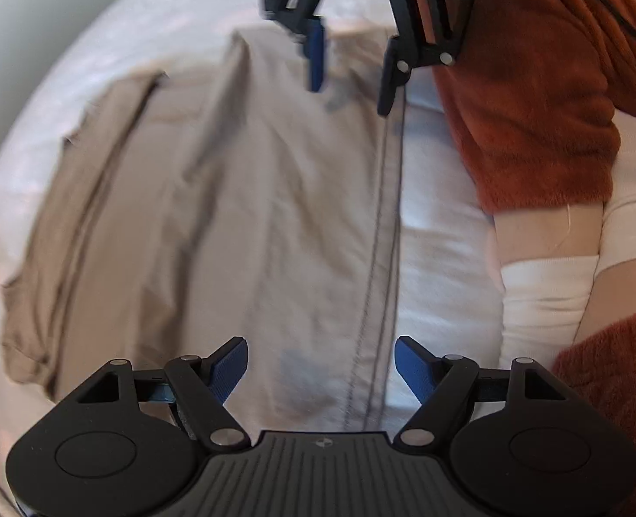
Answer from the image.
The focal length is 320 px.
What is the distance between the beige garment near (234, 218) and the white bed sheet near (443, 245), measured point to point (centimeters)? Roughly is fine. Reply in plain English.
~14 centimetres
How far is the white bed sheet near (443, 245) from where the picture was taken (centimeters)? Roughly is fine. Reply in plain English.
It's roughly 19 centimetres from the lens.
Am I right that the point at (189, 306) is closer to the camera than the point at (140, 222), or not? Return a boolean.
True
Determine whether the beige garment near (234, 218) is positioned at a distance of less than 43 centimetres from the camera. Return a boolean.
True
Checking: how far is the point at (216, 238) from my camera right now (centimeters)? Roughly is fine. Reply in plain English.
Maybe 22 centimetres.
